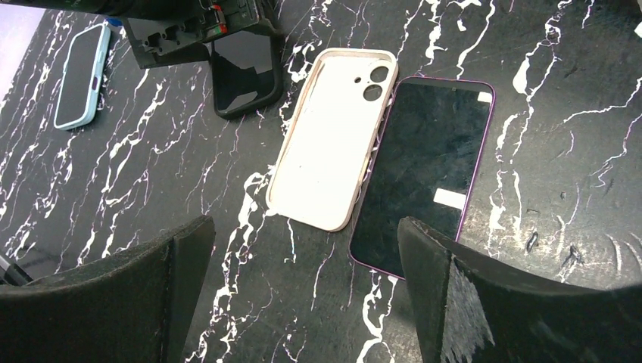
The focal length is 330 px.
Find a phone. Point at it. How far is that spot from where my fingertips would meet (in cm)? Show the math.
Where the fingertips would meet: at (304, 223), depth ≈ 14.9 cm
Phone: at (426, 156), depth ≈ 23.6 cm
Forward = object depth - fingertip depth = 23.6 - 14.9 = 8.7 cm
Right of the fingertips ≈ 8.3 cm
Down from the fingertips ≈ -3.8 cm
Total distance = √(forward² + right² + down²) = √(8.7² + 8.3² + (-3.8)²) = 12.6 cm
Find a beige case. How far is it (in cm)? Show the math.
Location: (324, 155)
Edge pixels: (302, 221), (360, 49)
Size in the image = √((360 - 302)² + (221 - 49)²) = 182 px
Actual size ≈ 15.4 cm
Depth = focal length · actual size / size in the image = 330 · 15.4 / 182 = 27.9 cm
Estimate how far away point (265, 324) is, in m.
0.261
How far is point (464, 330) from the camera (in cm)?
8.1
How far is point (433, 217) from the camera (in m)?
0.224
